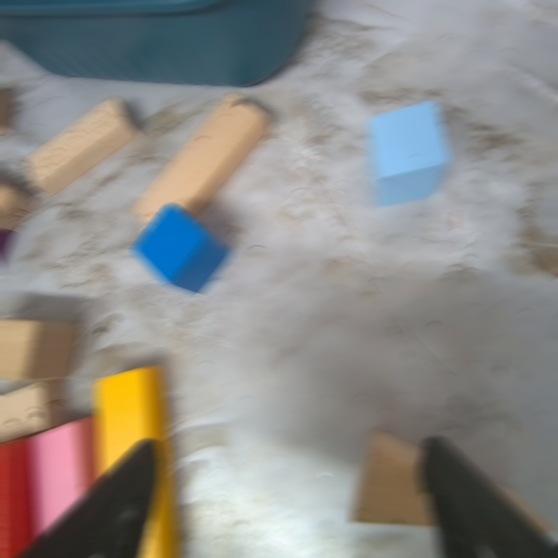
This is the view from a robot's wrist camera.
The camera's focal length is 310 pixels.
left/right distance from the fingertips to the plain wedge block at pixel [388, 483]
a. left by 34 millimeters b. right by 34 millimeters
b
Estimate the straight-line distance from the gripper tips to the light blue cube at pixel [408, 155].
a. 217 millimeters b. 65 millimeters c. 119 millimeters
c
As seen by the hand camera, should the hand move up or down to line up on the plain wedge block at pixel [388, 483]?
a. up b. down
b
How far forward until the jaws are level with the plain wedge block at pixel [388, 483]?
8 millimeters.
